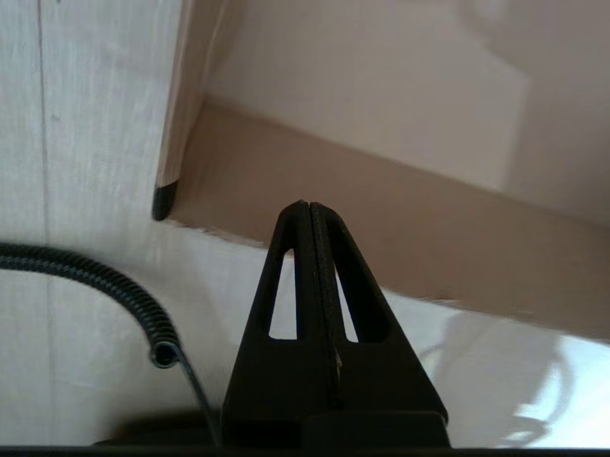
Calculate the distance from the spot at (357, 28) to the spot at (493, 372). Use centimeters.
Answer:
Around 36.8 centimeters, point to point.
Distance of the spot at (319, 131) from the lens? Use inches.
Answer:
About 11.2 inches.
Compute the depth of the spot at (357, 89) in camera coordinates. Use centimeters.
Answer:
Looks like 27.0 centimeters.
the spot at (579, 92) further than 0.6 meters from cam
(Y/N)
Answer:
N
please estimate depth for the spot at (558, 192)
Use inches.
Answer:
About 12.6 inches.
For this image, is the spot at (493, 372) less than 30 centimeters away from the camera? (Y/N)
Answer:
N
